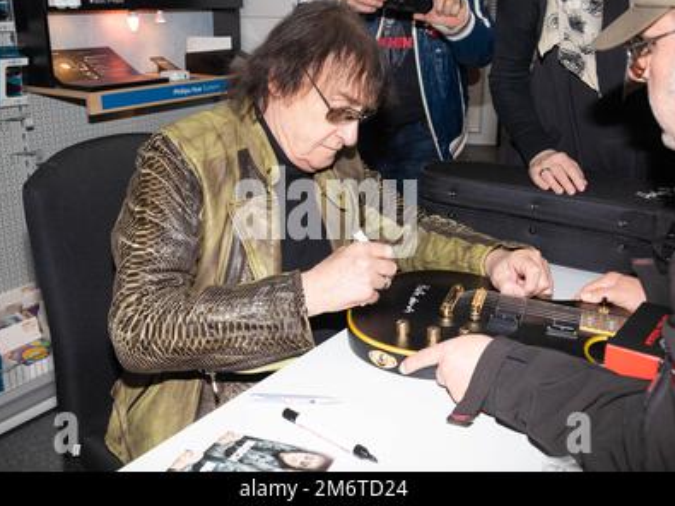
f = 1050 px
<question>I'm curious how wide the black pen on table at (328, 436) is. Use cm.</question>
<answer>1.1 centimetres</answer>
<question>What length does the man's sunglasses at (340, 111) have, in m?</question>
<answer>0.140 metres</answer>
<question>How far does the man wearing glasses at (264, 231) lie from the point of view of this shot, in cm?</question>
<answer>194.7 centimetres</answer>
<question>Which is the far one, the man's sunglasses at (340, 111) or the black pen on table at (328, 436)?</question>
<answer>the man's sunglasses</answer>
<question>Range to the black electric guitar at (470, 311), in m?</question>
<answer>1.828 metres</answer>
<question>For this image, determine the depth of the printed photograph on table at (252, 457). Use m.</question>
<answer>1.503 metres</answer>
